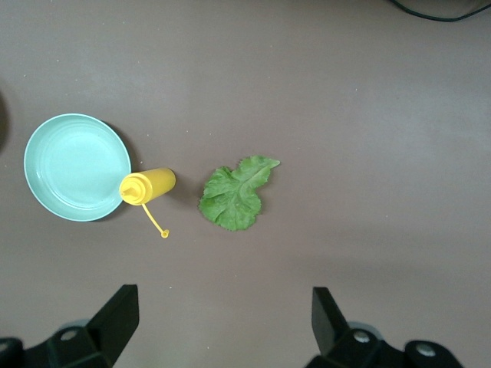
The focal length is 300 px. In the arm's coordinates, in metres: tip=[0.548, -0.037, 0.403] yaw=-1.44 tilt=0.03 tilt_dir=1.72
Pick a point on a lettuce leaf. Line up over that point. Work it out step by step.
Lettuce leaf: pixel (234, 194)
Where the gripper would land: (244, 193)
Gap right in the image ~ -0.019 m
Gap up in the image ~ -0.002 m
Image right, in the arm's axes = (cos(yaw), sin(yaw)) = (cos(-1.44), sin(-1.44)) = (0.130, -0.991)
Image up, in the arm's axes = (-sin(yaw), cos(yaw)) = (0.991, 0.130)
Move = gap right * image right + gap up * image up = -0.019 * (0.130, -0.991) + (-0.002) * (0.991, 0.130) = (-0.004, 0.019) m
New position = tip + move = (0.548, -0.037) + (-0.004, 0.019) = (0.544, -0.018) m
Length of the move = sqrt((-0.004)**2 + 0.019**2) = 0.019 m
Already lined up (within 0.02 m)? 0.019 < 0.02, so yes
